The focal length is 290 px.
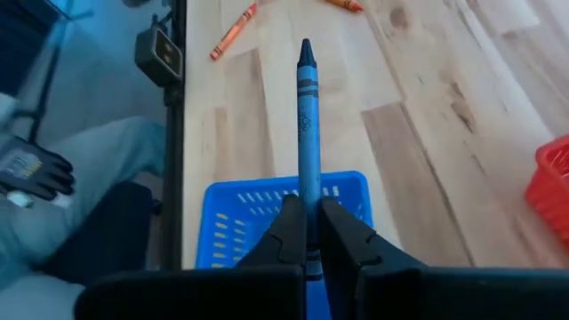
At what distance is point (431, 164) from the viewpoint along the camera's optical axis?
232 millimetres

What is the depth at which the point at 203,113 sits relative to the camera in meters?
0.314

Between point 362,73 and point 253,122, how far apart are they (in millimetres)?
118

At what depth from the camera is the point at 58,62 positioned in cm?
186.2

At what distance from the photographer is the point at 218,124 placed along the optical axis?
30.3cm

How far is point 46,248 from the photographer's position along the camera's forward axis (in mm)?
553

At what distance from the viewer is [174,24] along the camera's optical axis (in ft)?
1.267

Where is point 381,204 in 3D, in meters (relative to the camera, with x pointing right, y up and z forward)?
(0.073, -0.036, 0.229)

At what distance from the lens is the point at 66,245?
22.91 inches

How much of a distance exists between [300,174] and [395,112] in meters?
0.188

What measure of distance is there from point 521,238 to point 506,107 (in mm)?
107

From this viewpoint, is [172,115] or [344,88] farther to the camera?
[172,115]

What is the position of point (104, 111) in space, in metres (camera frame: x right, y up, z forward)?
(-1.003, 0.260, 1.535)

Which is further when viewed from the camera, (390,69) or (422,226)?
(390,69)

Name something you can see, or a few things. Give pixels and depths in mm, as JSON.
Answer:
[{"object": "blue wax crayon", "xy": [306, 116], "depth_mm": 102}]

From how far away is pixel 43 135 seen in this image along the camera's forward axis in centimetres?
158.7

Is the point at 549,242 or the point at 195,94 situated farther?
the point at 195,94

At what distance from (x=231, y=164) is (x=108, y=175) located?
49.1cm
